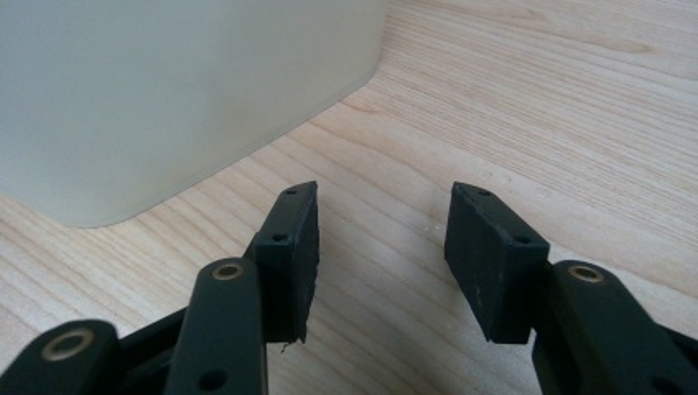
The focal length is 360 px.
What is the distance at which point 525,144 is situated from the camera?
131 mm

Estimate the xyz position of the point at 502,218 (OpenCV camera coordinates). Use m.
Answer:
(0.033, 0.004, 0.077)

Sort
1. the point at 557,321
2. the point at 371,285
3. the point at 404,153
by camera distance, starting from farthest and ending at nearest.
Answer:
the point at 404,153
the point at 371,285
the point at 557,321

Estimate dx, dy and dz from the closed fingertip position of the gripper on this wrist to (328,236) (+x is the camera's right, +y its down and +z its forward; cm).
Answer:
(-1.5, 0.4, 0.0)

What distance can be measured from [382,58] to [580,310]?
12.7 centimetres

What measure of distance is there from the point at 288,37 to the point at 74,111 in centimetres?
5.8

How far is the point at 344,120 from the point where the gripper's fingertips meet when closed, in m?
0.046

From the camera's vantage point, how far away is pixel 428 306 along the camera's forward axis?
0.333ft

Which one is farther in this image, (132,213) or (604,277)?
(132,213)

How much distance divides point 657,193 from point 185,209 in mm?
159

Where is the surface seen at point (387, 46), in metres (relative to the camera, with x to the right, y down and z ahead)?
(0.018, -0.068, 0.159)

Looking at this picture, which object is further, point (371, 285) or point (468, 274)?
point (371, 285)

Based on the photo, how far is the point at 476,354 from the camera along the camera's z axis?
95mm

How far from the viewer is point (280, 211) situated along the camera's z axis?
8.2cm

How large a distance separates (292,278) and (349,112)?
85 mm

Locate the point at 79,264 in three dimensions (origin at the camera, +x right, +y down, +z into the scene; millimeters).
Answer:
(-81, 20, 108)

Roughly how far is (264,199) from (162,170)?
0.032m

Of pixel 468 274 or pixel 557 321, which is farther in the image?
pixel 468 274

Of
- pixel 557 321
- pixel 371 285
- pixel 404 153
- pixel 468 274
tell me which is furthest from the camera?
pixel 404 153

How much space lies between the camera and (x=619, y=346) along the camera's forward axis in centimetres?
5.0

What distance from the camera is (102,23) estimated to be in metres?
0.073

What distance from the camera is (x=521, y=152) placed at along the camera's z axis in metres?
0.129

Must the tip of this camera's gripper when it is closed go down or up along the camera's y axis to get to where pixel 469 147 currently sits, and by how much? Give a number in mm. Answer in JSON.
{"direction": "up", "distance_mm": 27}

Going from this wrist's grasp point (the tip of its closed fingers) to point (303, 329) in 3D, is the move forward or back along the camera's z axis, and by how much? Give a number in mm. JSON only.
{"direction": "back", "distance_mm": 31}

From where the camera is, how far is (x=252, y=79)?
107mm

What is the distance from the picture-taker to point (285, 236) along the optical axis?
72 mm

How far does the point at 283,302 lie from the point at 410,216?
0.057m
